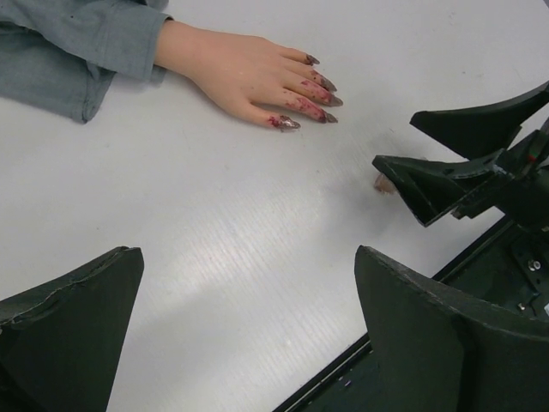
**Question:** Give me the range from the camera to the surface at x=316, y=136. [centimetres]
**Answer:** Roughly 43.4 cm

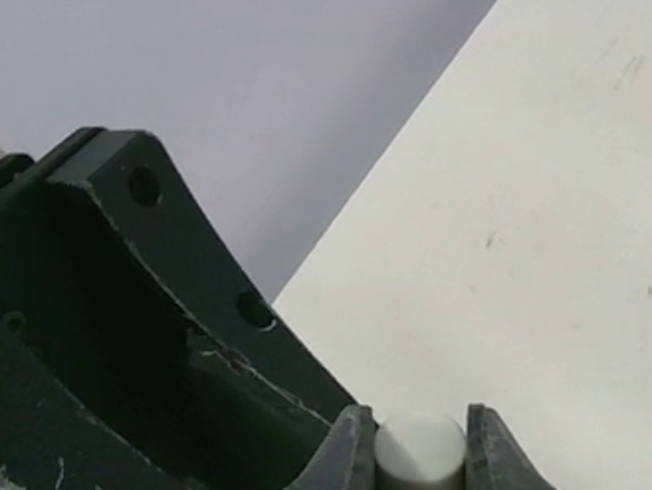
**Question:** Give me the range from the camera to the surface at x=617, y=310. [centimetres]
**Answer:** Roughly 50.2 cm

